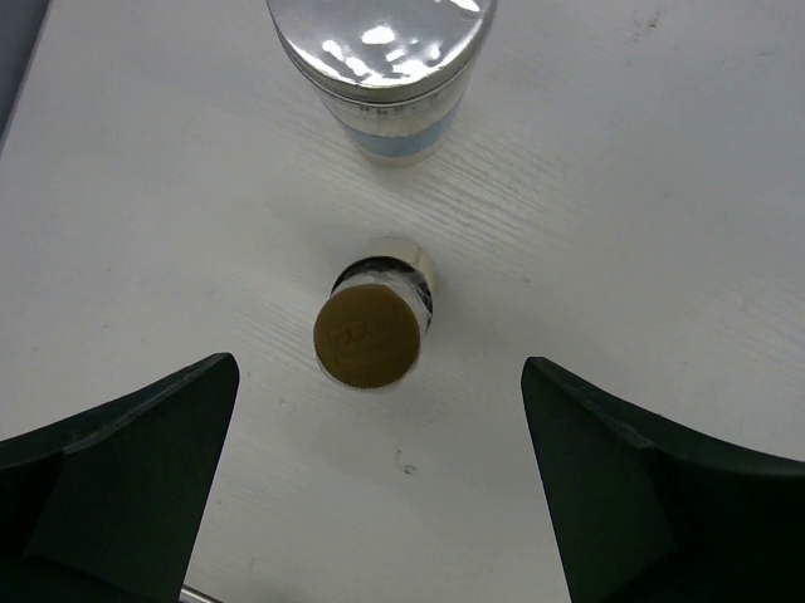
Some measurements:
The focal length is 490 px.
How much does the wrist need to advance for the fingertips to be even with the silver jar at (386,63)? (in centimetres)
Around 4.0cm

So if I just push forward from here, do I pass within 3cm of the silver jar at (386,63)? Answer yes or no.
No

